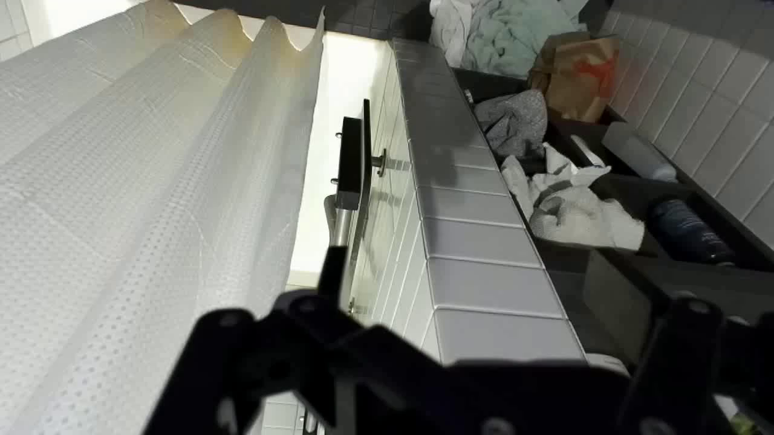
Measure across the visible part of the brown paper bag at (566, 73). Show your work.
Actual span ≈ 20.3 cm
Opposite edges: (533, 68), (612, 81)
Span in pixels = √((612 − 533)² + (81 − 68)²) = 80 px
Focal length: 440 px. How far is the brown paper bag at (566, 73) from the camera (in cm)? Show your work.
Depth = focal length × actual span ÷ span in pixels = 440 × 20.3 ÷ 80 = 111.7 cm
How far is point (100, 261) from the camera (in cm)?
47.5
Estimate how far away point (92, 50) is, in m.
0.826
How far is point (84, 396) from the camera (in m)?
0.338
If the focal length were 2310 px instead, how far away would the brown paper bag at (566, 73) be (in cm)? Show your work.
Depth = focal length × actual span ÷ span in pixels = 2310 × 20.3 ÷ 80 = 586.2 cm
